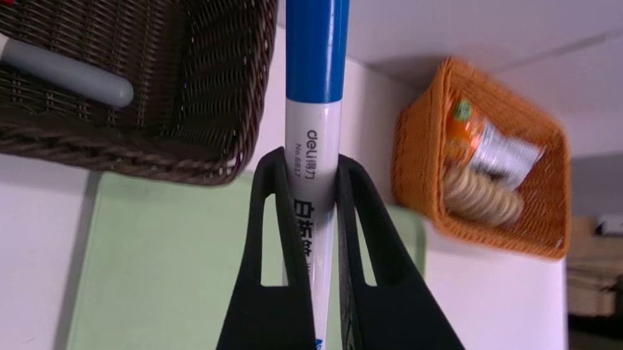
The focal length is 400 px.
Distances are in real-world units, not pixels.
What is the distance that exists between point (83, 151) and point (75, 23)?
142 mm

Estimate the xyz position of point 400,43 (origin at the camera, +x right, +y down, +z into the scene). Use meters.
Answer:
(0.096, -0.145, 0.449)

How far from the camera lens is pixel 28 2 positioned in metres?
0.272

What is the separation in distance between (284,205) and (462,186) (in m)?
0.409

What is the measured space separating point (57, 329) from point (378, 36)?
401 mm

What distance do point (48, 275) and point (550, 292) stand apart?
0.781m

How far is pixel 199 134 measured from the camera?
0.989ft

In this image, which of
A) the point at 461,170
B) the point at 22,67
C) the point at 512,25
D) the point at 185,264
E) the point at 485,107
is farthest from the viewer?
the point at 485,107

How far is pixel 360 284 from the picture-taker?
0.266 ft

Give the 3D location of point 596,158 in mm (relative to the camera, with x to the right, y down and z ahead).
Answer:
(502, -30, 749)

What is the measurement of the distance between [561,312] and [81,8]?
2.842 feet

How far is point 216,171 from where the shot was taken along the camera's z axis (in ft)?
0.844

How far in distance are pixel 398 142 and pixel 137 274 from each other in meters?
0.335

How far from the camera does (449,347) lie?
7.0 cm

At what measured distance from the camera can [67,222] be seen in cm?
28.5

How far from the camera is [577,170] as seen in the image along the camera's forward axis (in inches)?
32.79

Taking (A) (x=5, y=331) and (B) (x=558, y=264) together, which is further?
(B) (x=558, y=264)

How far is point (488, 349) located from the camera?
60.2cm

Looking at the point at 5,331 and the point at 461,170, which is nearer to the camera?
the point at 5,331

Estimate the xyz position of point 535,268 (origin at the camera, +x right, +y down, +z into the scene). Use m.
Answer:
(0.381, 0.161, 0.715)

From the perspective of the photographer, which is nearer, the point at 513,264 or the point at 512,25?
the point at 512,25

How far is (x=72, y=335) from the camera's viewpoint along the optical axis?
27.7 centimetres

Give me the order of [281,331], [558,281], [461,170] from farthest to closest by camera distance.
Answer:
[558,281], [461,170], [281,331]
